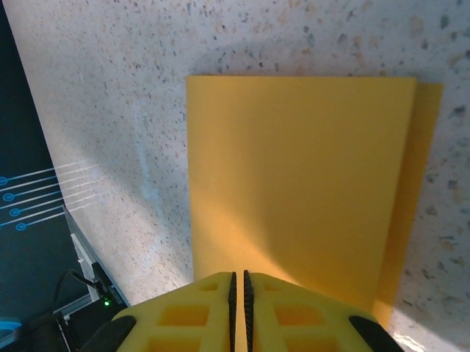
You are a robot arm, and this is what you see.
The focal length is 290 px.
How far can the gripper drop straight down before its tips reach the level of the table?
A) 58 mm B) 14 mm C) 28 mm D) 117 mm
C) 28 mm
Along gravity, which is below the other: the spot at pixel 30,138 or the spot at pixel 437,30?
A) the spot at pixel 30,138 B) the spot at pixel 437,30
B) the spot at pixel 437,30
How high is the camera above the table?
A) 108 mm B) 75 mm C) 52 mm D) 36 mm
B) 75 mm
